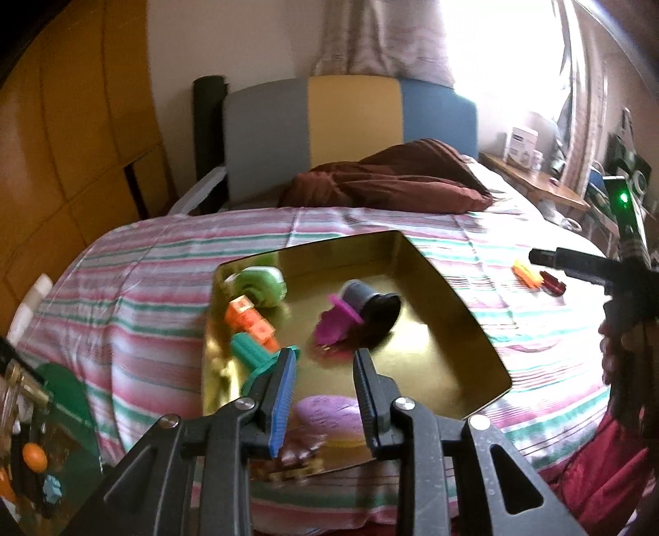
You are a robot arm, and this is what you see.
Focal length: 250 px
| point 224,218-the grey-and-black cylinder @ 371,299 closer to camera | grey-and-black cylinder @ 371,299 |
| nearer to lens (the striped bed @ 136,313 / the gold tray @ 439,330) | gold tray |
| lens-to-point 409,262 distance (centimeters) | 35.5 |
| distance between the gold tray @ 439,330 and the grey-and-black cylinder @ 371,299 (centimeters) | 10.5 |
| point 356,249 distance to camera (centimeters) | 37.5 |
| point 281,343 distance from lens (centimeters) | 30.0 |
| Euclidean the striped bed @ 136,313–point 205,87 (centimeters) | 111.6 |
